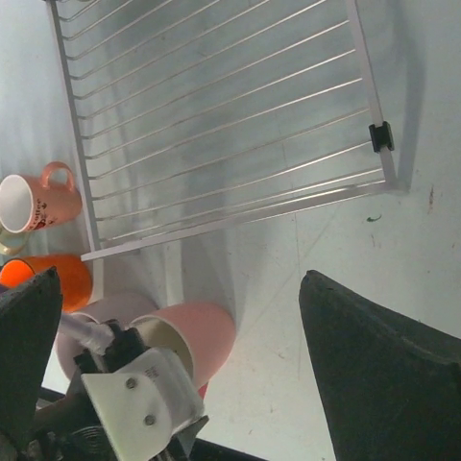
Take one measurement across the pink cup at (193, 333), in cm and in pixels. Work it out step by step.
Actual size ≈ 7.9 cm
Opposite edges: (164, 308), (225, 360)
Size in the image = sqrt((225 - 164)^2 + (360 - 308)^2) = 80 px
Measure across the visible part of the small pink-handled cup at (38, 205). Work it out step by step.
Actual size ≈ 6.2 cm
Opposite edges: (30, 176), (45, 226)
Size in the image = sqrt((45 - 30)^2 + (226 - 176)^2) = 52 px
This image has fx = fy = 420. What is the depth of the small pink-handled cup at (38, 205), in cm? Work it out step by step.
Distance = focal length * actual size / size in the image = 420 * 6.2 / 52 = 50.1 cm
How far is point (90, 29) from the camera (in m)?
0.518
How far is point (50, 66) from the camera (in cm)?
56.2
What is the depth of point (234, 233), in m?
0.431
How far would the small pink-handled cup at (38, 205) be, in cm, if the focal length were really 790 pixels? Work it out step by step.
Distance = focal length * actual size / size in the image = 790 * 6.2 / 52 = 94.2 cm
